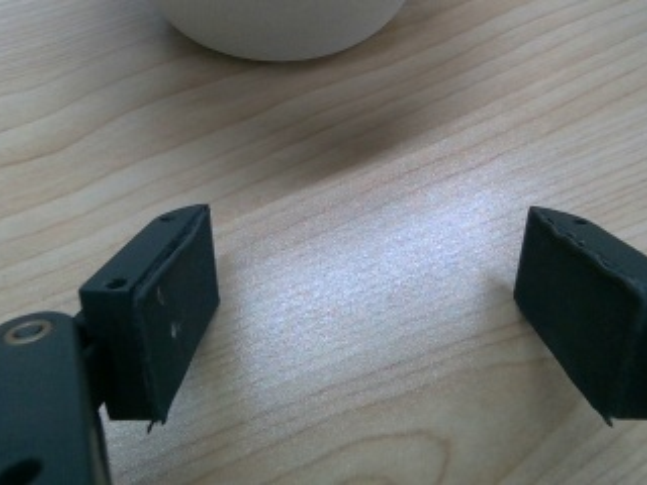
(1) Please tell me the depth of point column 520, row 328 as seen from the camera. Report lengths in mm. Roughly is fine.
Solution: about 101 mm
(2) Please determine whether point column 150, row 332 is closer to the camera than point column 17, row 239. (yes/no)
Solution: yes
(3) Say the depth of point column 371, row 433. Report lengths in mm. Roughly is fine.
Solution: about 92 mm
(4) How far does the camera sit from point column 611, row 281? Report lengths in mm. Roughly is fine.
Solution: about 66 mm
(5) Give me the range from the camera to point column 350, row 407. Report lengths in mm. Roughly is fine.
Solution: about 94 mm
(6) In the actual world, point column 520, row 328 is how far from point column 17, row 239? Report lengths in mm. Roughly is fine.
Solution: about 126 mm
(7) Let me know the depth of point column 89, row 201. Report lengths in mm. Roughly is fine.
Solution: about 118 mm
